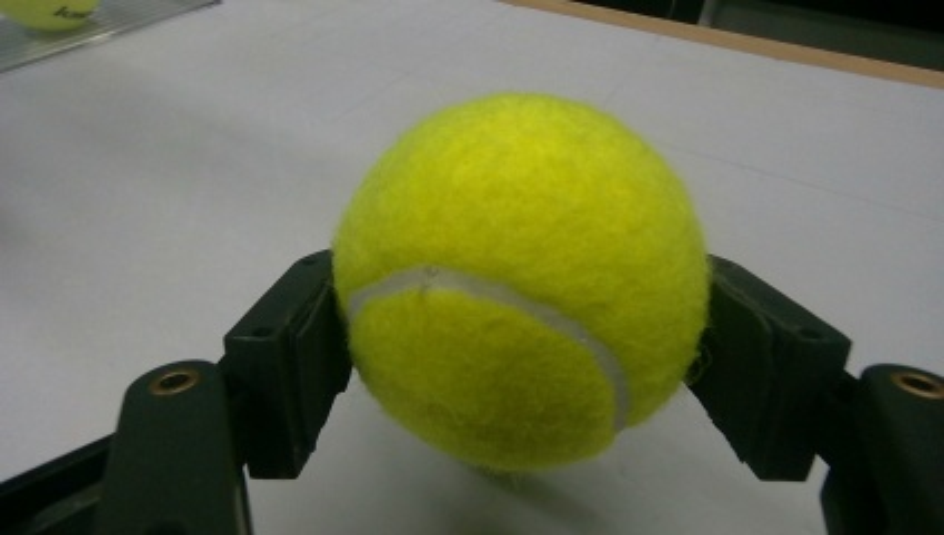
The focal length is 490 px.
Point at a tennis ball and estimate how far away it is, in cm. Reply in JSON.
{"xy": [522, 275], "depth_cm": 5.7}
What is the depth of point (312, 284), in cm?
8.1
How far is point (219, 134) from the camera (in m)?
0.250
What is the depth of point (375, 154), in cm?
23.9
